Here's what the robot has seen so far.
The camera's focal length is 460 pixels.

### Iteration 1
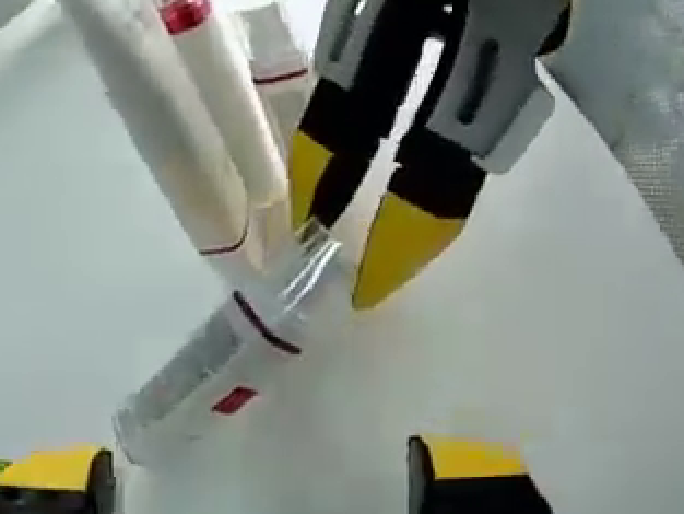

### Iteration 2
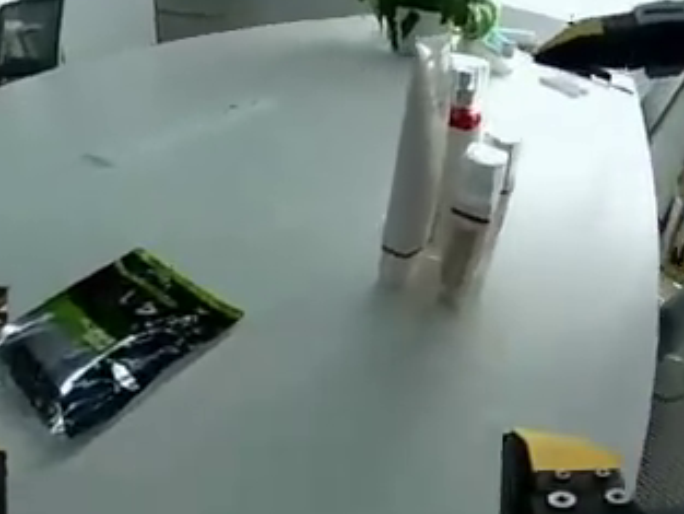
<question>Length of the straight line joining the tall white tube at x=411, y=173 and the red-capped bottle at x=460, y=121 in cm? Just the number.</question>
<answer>6.4</answer>
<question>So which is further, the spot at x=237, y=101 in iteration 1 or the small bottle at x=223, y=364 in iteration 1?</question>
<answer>spot at x=237, y=101 in iteration 1</answer>
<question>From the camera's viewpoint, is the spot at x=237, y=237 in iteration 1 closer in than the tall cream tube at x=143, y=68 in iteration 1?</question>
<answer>no</answer>
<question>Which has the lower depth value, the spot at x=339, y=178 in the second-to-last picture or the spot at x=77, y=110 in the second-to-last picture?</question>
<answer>spot at x=339, y=178 in the second-to-last picture</answer>
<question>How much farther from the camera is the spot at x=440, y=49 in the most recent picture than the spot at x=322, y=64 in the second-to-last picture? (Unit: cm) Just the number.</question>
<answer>10.5</answer>
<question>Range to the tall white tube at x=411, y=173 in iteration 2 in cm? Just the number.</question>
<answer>29.8</answer>
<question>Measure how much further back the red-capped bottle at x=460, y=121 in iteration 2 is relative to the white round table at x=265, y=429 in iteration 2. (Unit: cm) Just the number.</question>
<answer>7.6</answer>
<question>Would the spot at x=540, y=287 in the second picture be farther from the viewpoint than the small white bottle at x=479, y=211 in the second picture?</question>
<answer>yes</answer>
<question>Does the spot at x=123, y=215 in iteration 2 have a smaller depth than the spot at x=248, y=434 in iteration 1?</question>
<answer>no</answer>
